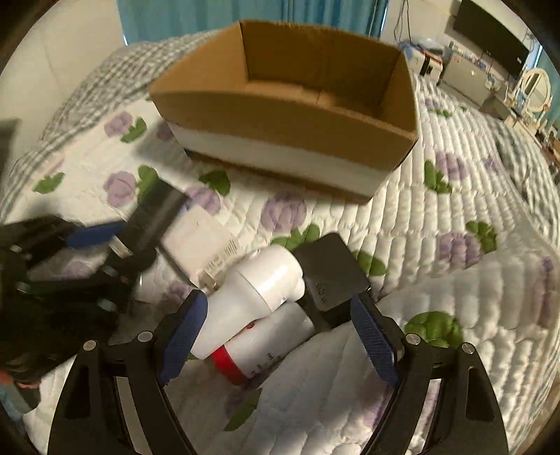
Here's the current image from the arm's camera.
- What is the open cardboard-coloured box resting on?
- It is resting on the quilted floral bedspread.
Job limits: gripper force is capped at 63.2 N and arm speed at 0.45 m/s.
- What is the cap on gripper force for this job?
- The gripper force is capped at 63.2 N.
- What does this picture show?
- Black robotic grippers reach over a quilted floral bedspread holding an open box and a small pile of mostly white and black items.
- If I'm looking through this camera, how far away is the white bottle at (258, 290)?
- about 13.7 cm
